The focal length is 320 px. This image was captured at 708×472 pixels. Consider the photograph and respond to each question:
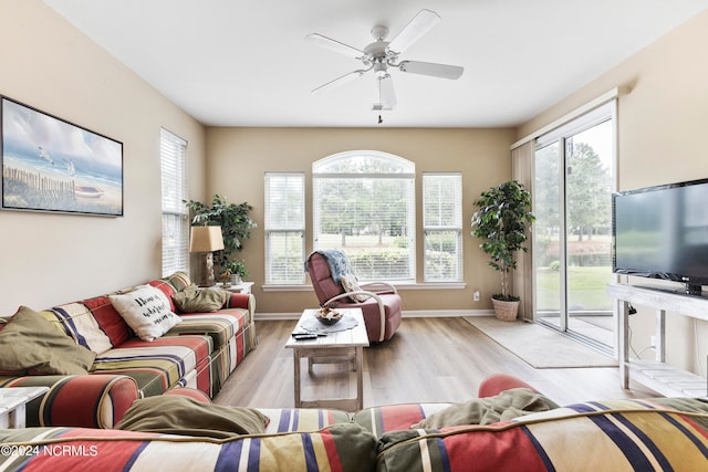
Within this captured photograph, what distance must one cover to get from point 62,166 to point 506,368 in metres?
3.90

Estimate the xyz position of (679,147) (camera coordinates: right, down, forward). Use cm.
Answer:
(251, -68, 250)

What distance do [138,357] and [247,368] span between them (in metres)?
1.15

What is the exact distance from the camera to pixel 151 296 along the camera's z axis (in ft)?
8.61

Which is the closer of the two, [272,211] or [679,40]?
[679,40]

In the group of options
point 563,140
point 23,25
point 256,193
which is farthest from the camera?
point 256,193

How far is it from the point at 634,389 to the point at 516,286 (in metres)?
2.31

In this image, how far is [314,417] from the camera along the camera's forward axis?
1173 mm

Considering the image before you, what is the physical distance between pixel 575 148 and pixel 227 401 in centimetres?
439

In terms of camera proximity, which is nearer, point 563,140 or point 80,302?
point 80,302

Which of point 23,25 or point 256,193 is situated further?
point 256,193

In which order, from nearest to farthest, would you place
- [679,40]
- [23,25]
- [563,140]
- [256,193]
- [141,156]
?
[23,25]
[679,40]
[141,156]
[563,140]
[256,193]

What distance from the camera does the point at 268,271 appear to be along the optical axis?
4.79 metres

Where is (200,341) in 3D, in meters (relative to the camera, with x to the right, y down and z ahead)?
(-1.15, 0.79, 2.44)

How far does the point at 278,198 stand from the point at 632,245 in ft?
13.3

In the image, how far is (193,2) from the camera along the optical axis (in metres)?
2.16

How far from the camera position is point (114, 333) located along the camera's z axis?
2.31m

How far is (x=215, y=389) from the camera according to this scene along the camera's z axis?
255 centimetres

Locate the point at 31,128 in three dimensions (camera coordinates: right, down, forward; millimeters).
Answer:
(-2027, -675, 2037)

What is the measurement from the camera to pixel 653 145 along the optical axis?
270 cm

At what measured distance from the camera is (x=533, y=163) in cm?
439

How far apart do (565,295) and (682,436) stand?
13.2ft

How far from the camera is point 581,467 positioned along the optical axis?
48 centimetres
